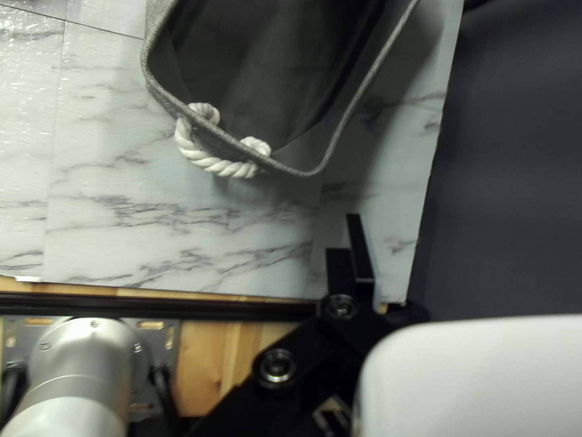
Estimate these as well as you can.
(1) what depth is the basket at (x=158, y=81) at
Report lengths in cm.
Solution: 38
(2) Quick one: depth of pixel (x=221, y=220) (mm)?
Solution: 516
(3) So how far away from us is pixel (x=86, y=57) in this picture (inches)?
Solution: 18
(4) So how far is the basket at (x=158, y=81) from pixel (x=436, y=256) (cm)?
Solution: 44
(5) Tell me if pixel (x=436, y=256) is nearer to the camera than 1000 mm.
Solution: yes
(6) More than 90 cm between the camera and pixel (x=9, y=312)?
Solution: no
